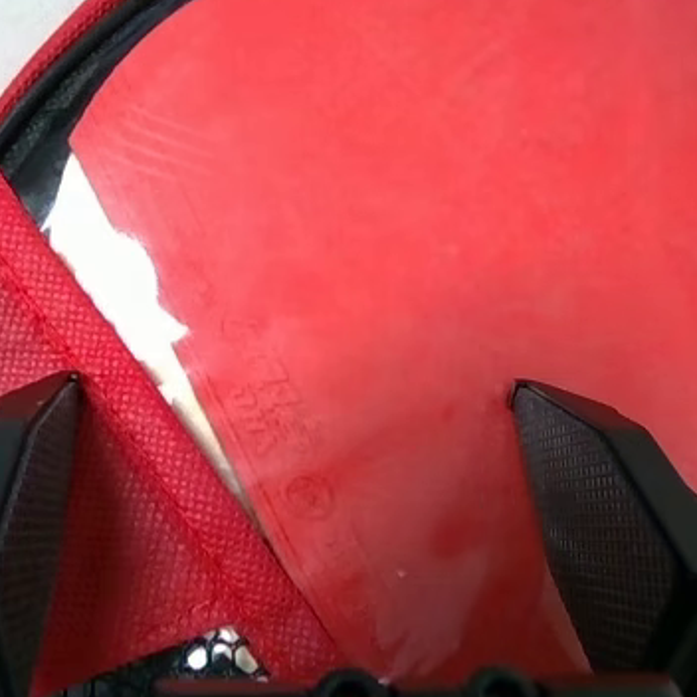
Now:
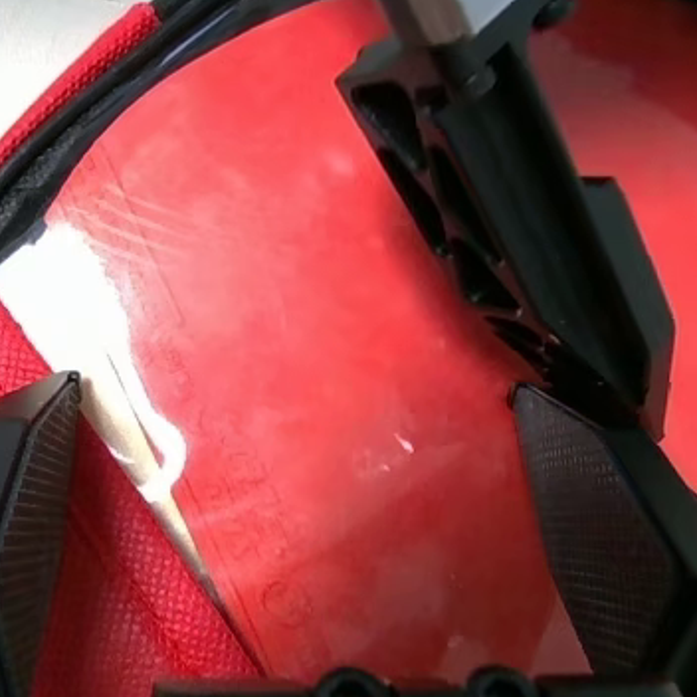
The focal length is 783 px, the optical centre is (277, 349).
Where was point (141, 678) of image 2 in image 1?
[165, 564]
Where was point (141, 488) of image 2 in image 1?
[162, 387]
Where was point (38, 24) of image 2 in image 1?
out of view
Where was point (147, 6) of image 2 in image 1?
out of view
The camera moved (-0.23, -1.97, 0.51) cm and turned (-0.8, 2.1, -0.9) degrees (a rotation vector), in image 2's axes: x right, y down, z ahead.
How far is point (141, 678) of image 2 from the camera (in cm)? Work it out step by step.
Match in image 1: (165, 564)
Lens distortion: small
Without the rotation = (165, 564) rotated by (0.8, -2.1, 0.9) degrees = (133, 552)
Parallax in y = 552 - 678 = -126 px
Pixels from centre = 552 - 349 = 203 px
Depth = (focal length * move down - pixels from centre * move ahead) / parallax = (783 * (-1.97) - 203 * 0.51) / (-126) = (-1542.51 - 103.53) / (-126) = -1646.04 / (-126) = 13.1 cm
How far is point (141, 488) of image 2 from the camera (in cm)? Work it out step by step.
Match in image 1: (162, 387)
Lens distortion: small
Without the rotation = (162, 387) rotated by (0.8, -2.1, 0.9) degrees = (132, 374)
Parallax in y = 374 - 488 = -114 px
Pixels from centre = 374 - 349 = 25 px
Depth = (focal length * move down - pixels from centre * move ahead) / parallax = (783 * (-1.97) - 25 * 0.51) / (-114) = (-1542.51 - 12.75) / (-114) = -1555.26 / (-114) = 13.6 cm
